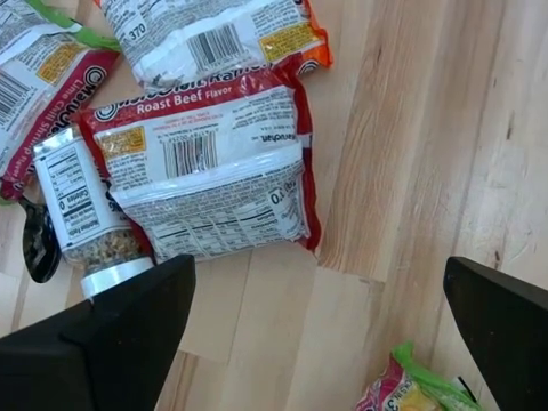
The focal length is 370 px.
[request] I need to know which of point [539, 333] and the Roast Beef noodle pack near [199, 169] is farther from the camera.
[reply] The more distant is the Roast Beef noodle pack near [199, 169].
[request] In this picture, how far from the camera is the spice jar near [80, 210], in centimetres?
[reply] It's roughly 23.0 cm from the lens.
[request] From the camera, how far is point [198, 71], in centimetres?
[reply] Roughly 22.2 cm.
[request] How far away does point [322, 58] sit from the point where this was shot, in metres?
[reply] 0.225 m, roughly.
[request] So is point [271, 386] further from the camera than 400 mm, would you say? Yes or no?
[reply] No
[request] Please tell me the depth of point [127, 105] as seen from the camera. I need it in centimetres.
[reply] Looks like 21.2 cm.
